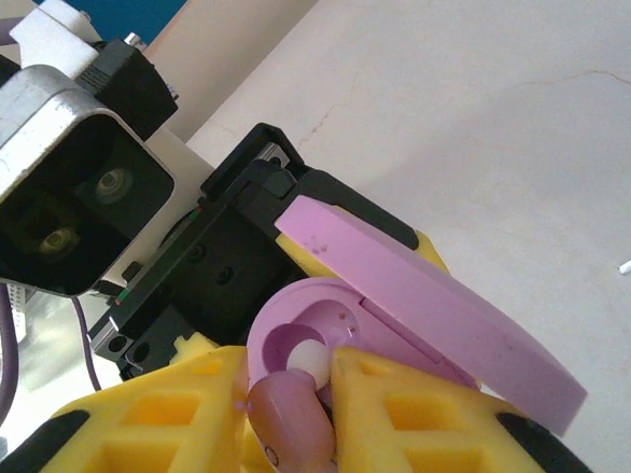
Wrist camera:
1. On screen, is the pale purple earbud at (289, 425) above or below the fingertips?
below
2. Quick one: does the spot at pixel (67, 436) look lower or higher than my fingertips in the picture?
lower
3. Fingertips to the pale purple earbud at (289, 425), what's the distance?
approx. 0.6 inches
